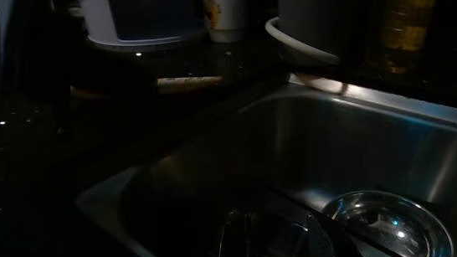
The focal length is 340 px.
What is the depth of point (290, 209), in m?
0.537
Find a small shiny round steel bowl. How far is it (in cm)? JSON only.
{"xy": [387, 222], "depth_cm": 46.9}
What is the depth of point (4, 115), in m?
0.372
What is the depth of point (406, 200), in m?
0.473
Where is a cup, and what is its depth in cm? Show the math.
Position in the image: (226, 5)
Endpoints: (205, 15), (246, 15)
Apparent span = 246 - 205 = 41 px
Physical span ≈ 7.7 cm
Depth = focal length · physical span / apparent span = 340 · 7.7 / 41 = 63.9 cm
